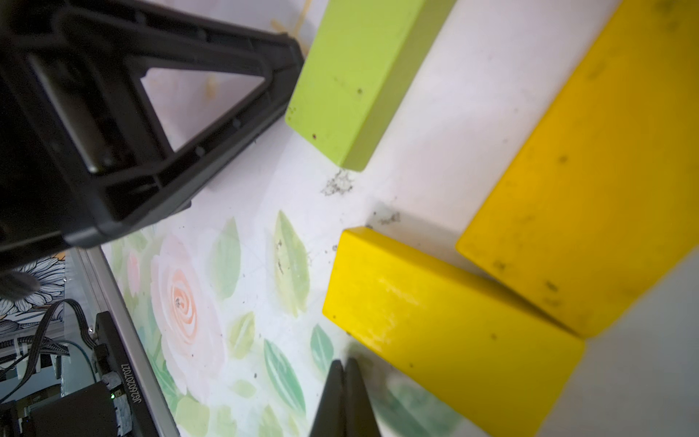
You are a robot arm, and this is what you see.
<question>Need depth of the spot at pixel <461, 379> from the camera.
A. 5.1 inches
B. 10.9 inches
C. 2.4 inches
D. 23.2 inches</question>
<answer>C</answer>
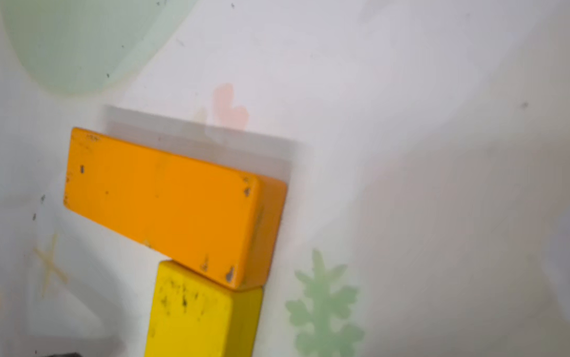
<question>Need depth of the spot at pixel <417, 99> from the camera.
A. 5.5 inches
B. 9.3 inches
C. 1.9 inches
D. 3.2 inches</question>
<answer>D</answer>
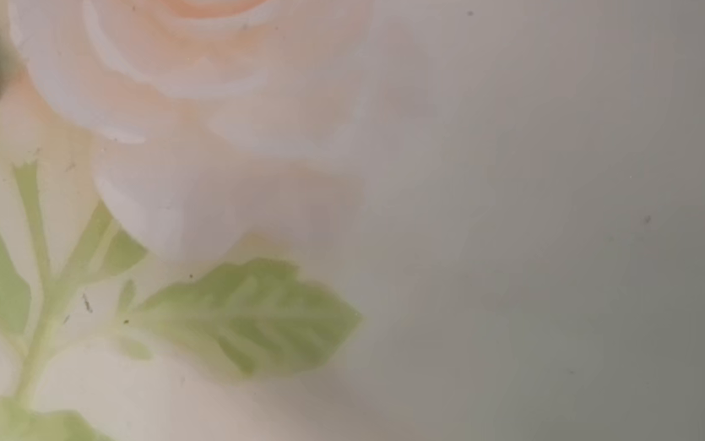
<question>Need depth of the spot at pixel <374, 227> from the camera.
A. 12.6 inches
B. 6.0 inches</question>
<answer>B</answer>
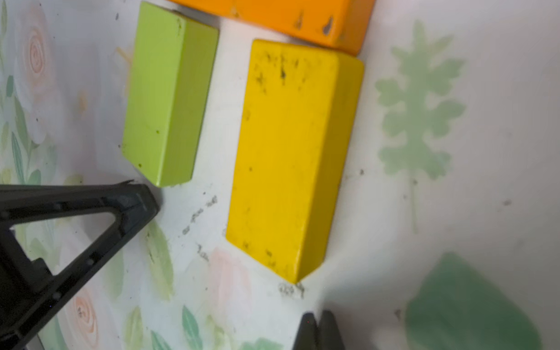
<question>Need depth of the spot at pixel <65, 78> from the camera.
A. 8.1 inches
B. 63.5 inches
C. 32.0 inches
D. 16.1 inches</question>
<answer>A</answer>
